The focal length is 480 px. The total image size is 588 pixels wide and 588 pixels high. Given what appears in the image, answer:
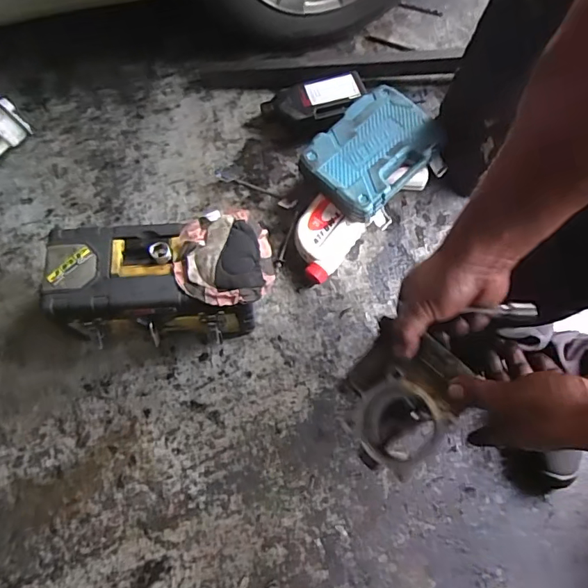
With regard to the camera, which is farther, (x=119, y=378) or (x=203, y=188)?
(x=203, y=188)

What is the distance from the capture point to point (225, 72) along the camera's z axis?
3.735 ft

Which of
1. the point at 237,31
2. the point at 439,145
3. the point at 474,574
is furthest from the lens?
the point at 237,31

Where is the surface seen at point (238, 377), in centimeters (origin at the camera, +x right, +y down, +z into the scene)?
(-11.0, 16.4, 93.7)

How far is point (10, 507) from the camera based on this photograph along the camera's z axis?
2.771ft

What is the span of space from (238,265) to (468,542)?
63.7cm

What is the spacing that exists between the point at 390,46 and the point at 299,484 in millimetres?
1062

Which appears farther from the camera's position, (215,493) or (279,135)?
(279,135)

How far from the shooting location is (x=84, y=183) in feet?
3.475

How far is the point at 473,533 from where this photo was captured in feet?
2.812

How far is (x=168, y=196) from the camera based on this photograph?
1.062m

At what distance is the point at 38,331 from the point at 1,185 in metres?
0.356

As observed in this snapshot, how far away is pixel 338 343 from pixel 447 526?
15.11 inches

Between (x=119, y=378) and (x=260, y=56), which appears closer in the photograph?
(x=119, y=378)

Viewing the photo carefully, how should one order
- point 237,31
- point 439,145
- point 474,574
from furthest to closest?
1. point 237,31
2. point 439,145
3. point 474,574

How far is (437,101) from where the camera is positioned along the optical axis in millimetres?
1165

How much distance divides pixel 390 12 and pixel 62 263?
3.331ft

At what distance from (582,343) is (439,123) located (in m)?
0.524

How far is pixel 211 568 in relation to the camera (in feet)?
2.729

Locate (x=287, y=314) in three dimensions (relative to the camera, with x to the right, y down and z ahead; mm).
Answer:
(-14, 42, 983)

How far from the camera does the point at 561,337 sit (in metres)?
0.836

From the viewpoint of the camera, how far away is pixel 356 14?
1.162 metres

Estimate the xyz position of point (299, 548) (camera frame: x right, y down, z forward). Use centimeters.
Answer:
(1.0, 44.8, 84.4)
